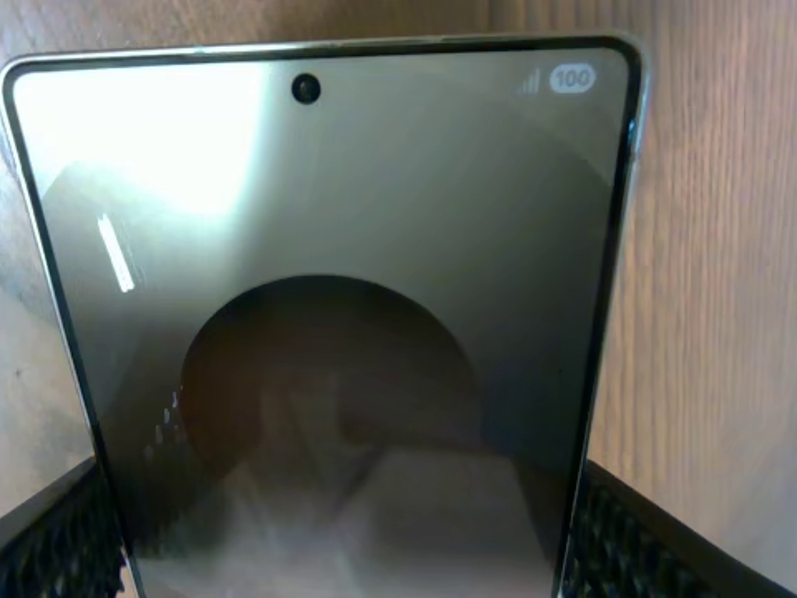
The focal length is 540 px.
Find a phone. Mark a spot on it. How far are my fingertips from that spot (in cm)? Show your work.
Where the fingertips would meet: at (347, 490), depth ≈ 9.5 cm
Phone: at (327, 208), depth ≈ 7.2 cm
Forward = object depth - fingertip depth = 7.2 - 9.5 = -2.3 cm
Right of the fingertips ≈ -0.2 cm
Down from the fingertips ≈ -4.6 cm
Straight-line distance = sqrt(forward^2 + right^2 + down^2) = sqrt((-2.3)^2 + (-0.2)^2 + (-4.6)^2) = 5.1 cm
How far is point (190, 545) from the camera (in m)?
0.097
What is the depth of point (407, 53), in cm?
6.4
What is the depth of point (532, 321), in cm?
7.7
